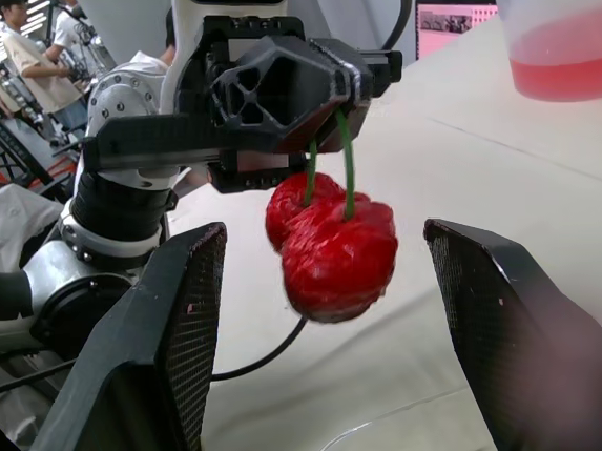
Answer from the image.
**Would a ruler show the red cherry at <337, 259> as wider than 2 in?**
No.

**how far apart the red cherry at <337, 259> and the green stem at <351, 196>
I need it in inches. Reply in plain English.**
About 0.7 in apart.

